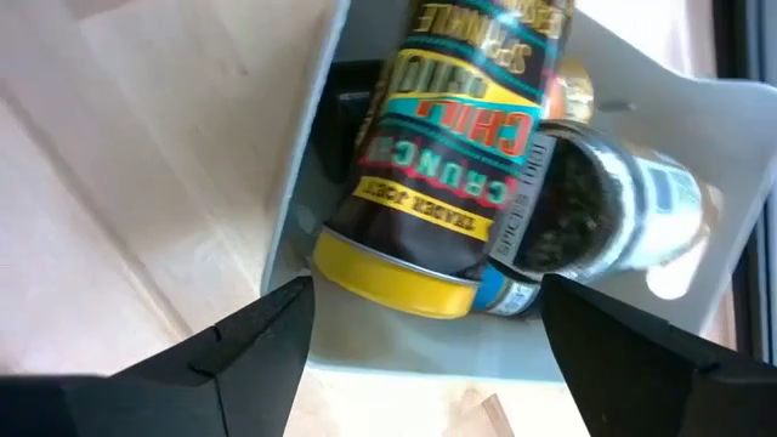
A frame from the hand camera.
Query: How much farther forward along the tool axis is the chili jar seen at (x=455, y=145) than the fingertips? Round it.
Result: 0.01 metres.
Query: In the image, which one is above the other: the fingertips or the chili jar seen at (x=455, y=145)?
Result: The chili jar seen at (x=455, y=145).
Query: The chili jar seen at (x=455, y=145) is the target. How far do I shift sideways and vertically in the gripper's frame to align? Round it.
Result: Right by 0.01 metres / up by 0.04 metres.
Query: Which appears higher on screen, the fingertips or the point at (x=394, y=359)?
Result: The fingertips.
